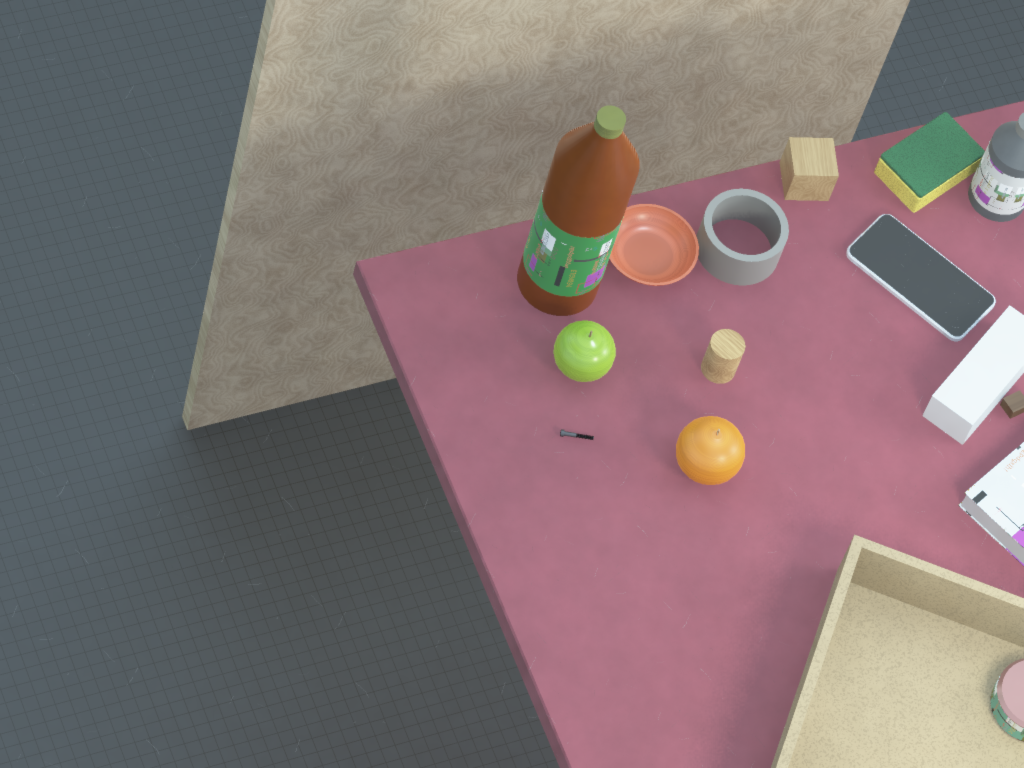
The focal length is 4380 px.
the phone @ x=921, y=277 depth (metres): 4.73
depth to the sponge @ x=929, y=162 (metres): 4.78
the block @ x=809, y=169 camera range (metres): 4.73
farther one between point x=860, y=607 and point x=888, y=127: point x=888, y=127
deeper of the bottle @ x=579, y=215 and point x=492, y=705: point x=492, y=705
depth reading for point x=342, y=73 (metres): 4.83
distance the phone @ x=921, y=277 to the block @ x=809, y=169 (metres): 0.17
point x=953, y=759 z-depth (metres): 4.44
